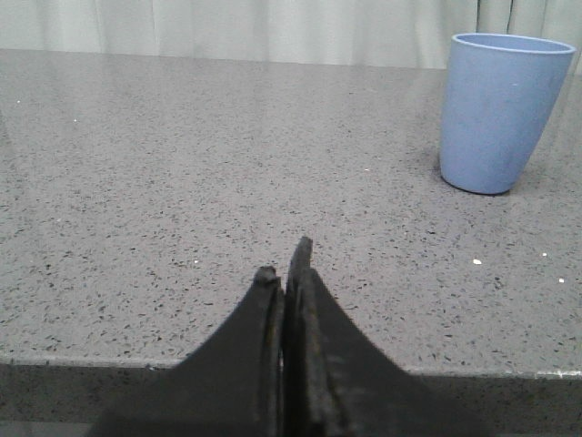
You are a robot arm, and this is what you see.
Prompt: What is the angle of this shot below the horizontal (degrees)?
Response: 30 degrees

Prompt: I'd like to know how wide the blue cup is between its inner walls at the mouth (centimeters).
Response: 7.5 centimeters

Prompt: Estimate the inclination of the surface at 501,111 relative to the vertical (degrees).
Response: 8 degrees

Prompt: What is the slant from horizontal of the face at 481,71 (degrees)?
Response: 84 degrees

